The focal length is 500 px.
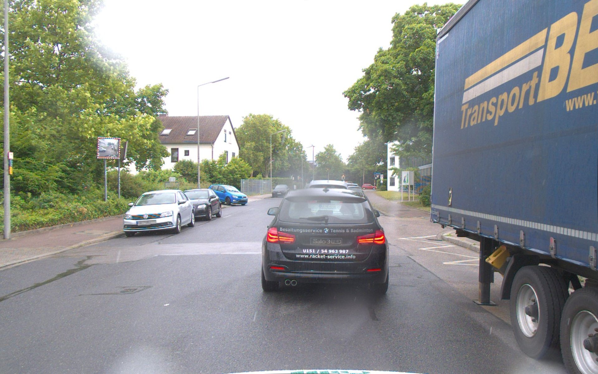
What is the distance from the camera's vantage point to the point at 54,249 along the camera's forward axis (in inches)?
509

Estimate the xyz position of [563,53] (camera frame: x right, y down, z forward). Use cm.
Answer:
(209, -100, 405)

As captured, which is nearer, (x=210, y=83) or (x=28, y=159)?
(x=28, y=159)

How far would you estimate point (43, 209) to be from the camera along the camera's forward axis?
18277 millimetres

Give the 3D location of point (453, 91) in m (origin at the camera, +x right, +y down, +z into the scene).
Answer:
(2.08, -1.23, 7.00)

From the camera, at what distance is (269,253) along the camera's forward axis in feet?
20.6

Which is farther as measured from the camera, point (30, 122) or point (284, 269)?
point (30, 122)

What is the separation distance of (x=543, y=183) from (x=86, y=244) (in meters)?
12.9

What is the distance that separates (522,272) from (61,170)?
59.6 ft

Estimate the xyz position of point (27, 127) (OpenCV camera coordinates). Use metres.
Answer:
(-11.65, -2.25, 21.18)

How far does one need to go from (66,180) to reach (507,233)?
67.2 ft

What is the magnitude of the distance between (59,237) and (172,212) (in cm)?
332

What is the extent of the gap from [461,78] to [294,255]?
3159 millimetres

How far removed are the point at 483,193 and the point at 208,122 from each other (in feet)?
209

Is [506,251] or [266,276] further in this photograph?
[266,276]

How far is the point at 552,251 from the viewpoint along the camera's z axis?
413 cm

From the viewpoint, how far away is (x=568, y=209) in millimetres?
3888

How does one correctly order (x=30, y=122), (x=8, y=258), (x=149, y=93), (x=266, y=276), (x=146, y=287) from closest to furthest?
(x=266, y=276) → (x=146, y=287) → (x=8, y=258) → (x=30, y=122) → (x=149, y=93)

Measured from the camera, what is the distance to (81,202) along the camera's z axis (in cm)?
2183

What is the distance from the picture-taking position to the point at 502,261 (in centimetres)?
593

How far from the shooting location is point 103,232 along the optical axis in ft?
55.1

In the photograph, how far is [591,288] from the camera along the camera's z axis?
147 inches

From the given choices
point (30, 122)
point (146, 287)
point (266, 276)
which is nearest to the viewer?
point (266, 276)
